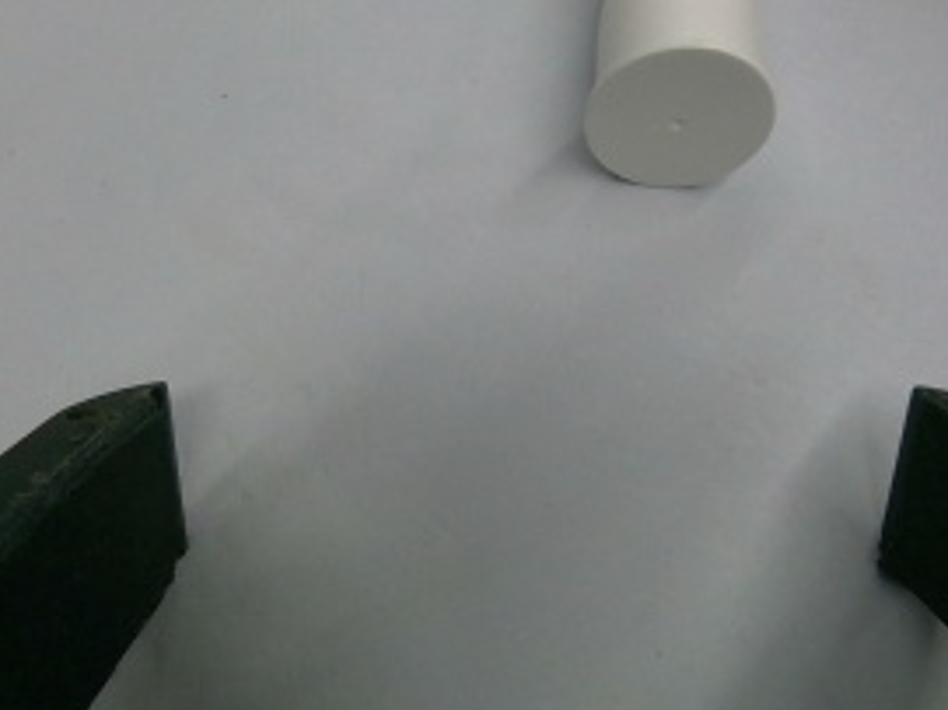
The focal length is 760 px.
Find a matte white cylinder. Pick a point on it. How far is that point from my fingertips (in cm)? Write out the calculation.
Where the fingertips would meet: at (530, 414), depth ≈ 11.4 cm
Matte white cylinder: at (680, 117), depth ≈ 11.0 cm
Ahead = object depth - fingertip depth = 11.0 - 11.4 = -0.4 cm
Right of the fingertips ≈ 2.2 cm
Down from the fingertips ≈ -4.3 cm
Total distance = √(ahead² + right² + down²) = √((-0.4)² + 2.2² + (-4.3)²) = 4.8 cm
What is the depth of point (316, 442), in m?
0.11
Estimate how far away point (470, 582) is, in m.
0.10
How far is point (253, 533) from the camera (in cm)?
10.1
